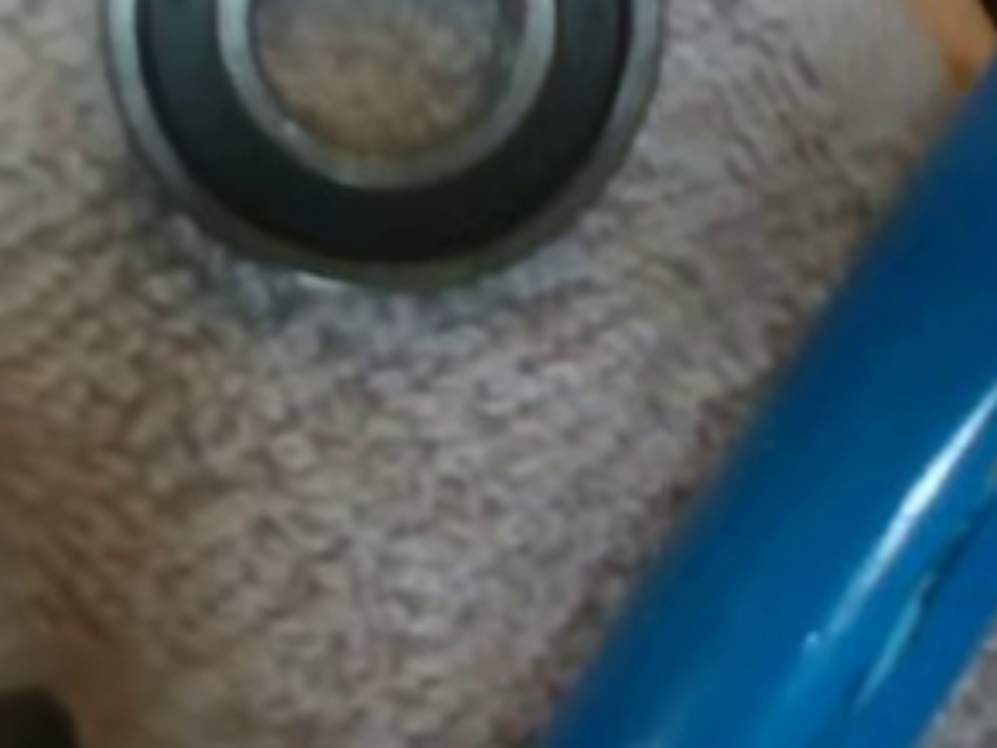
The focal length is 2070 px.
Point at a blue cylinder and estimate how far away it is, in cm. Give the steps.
Pixel: (746, 715)
Opposite edges: (715, 485), (971, 655)
Apparent size = √((971 - 715)² + (655 - 485)²) = 307 px
Physical size ≈ 1.7 cm
Distance from the camera = focal length · physical size / apparent size = 2070 · 1.7 / 307 = 11.5 cm
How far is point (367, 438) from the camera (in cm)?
11.5
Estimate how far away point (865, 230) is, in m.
0.120
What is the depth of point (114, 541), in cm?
11.3
